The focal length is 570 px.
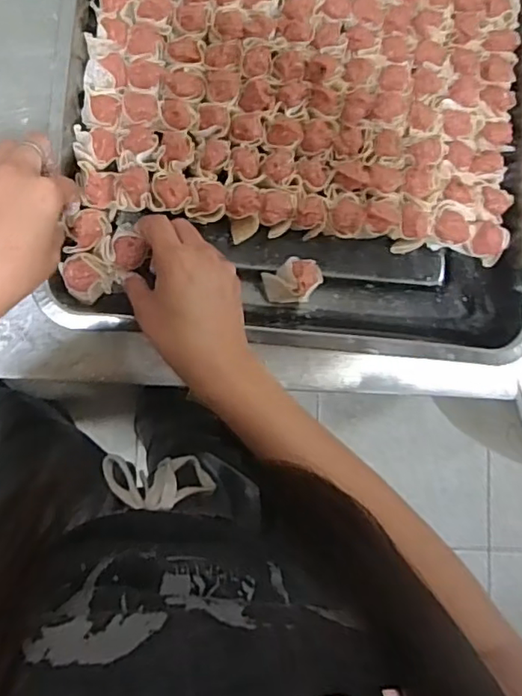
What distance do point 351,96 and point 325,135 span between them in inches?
1.57

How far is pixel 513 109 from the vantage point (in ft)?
1.58

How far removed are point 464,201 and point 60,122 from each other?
322 mm

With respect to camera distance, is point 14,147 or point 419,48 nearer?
point 14,147

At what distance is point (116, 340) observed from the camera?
45.9 cm

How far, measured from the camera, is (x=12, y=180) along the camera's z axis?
0.30 m

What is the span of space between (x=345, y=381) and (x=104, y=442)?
2.792ft

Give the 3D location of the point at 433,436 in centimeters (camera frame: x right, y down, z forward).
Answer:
(38.2, 18.1, 142.7)

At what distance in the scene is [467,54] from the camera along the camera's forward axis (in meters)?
0.46

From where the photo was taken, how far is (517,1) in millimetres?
464

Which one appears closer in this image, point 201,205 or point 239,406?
point 239,406

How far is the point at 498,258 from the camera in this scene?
19.16 inches

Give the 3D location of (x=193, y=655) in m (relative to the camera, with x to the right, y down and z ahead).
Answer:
(-0.024, 0.097, 0.205)

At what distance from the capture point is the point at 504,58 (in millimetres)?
467

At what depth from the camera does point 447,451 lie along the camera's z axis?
1.44 meters

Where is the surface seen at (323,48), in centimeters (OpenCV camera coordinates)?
(5.2, -24.5, 44.0)

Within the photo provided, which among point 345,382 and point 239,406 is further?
point 345,382

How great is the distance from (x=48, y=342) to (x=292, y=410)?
0.20 m

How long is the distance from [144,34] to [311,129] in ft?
0.50

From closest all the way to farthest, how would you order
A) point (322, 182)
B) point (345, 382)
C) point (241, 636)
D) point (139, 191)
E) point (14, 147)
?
1. point (241, 636)
2. point (14, 147)
3. point (139, 191)
4. point (322, 182)
5. point (345, 382)

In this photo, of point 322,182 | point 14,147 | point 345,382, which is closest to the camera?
point 14,147

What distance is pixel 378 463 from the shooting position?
1.32 m

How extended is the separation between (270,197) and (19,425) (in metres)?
0.43
